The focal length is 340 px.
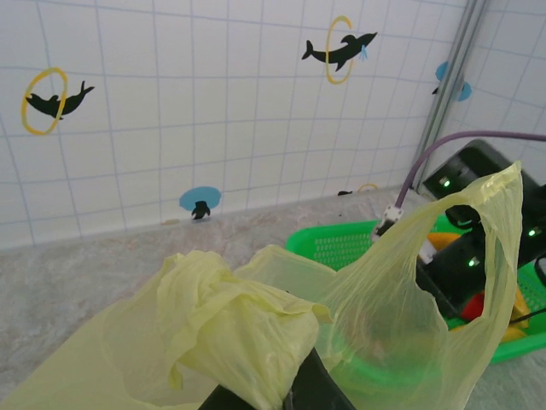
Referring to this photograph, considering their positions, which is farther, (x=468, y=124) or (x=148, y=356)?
(x=468, y=124)

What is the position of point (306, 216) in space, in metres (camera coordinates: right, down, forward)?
(0.077, 0.022, 0.748)

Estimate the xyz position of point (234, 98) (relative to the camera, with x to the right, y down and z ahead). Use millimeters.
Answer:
(-72, -204, 633)

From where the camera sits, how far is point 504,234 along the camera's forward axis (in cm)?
19.6

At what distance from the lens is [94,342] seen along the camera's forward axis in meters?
0.42

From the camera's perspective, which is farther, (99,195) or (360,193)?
(360,193)

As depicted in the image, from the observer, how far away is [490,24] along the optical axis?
0.75 meters

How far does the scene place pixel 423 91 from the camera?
0.84m

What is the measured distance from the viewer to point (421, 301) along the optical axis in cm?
26.7

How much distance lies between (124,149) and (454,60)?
0.78 m

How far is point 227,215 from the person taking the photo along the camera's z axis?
2.429 feet

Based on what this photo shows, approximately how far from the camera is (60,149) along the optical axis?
54.4cm

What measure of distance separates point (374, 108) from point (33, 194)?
72.6 cm

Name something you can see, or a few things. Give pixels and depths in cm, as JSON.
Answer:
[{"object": "green basket", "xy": [341, 248], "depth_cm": 54.9}]

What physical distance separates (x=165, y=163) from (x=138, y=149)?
5.7 centimetres

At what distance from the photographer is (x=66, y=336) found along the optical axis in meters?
0.43

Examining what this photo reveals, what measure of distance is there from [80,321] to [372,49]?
737 mm

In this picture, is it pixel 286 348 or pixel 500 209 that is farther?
pixel 500 209
